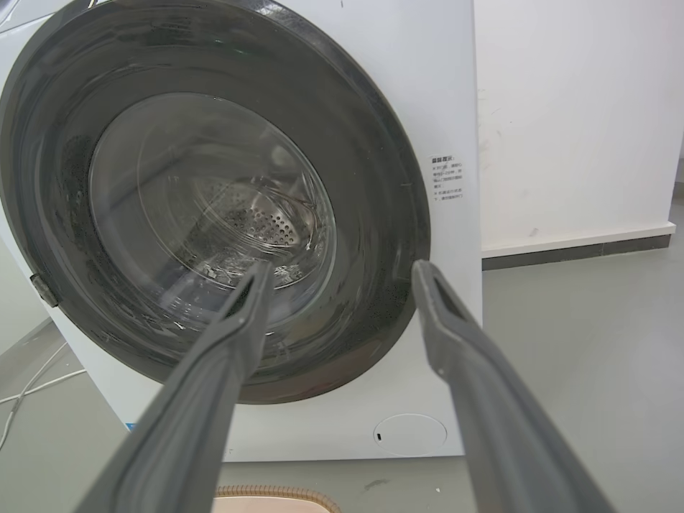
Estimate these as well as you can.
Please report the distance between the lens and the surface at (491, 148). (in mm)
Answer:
817 mm
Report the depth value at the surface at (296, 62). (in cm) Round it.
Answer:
29 cm
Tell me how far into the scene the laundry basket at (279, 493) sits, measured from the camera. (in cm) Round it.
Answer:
47 cm
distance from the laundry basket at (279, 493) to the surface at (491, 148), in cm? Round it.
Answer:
79 cm
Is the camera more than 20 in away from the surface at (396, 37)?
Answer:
No
